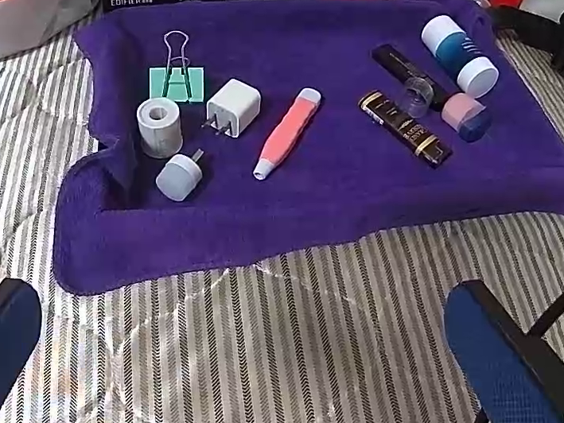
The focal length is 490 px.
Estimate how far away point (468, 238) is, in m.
0.302
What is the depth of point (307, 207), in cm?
27.2
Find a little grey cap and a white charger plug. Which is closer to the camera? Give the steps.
Little grey cap: at (180, 179), depth ≈ 29.9 cm
White charger plug: at (233, 107), depth ≈ 33.2 cm
Comparison: 29.9 < 33.2
Answer: little grey cap
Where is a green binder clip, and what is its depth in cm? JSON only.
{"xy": [177, 79], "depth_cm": 36.1}
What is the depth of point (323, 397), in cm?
23.5
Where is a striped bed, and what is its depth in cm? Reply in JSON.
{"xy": [219, 388], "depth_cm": 23.8}
